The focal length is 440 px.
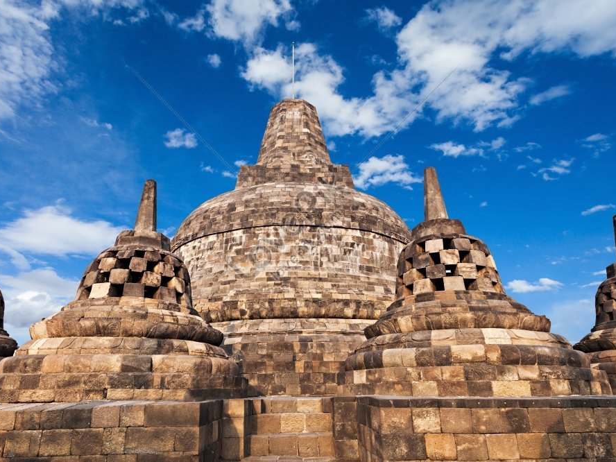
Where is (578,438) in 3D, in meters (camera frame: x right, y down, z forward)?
(3.84, 2.94, 6.38)

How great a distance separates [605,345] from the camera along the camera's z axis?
12908 mm

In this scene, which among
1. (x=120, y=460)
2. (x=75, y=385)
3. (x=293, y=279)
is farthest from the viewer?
(x=293, y=279)

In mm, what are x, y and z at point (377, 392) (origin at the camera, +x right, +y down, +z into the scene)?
(1315, 3062, 8377)

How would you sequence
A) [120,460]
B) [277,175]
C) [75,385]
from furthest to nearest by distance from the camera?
[277,175], [75,385], [120,460]

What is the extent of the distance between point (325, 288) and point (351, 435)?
316 inches

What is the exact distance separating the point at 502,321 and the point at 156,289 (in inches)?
286

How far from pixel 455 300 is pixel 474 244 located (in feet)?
5.72

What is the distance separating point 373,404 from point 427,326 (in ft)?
8.71

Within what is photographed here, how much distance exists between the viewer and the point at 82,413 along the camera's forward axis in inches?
230

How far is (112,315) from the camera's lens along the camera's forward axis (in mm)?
8525

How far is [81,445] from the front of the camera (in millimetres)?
5731

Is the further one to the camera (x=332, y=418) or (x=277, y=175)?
(x=277, y=175)

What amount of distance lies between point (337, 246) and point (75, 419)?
11999 millimetres

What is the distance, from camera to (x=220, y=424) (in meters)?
7.12

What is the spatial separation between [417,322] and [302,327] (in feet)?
19.0

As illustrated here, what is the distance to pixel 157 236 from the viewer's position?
35.1ft

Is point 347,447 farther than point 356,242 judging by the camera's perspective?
No

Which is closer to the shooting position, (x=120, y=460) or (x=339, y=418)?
(x=120, y=460)

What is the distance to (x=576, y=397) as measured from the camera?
6.57m

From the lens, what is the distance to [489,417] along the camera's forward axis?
6.34 meters

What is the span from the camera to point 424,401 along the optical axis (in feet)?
20.8

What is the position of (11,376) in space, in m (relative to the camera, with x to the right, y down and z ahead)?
(-5.03, 2.46, 7.31)
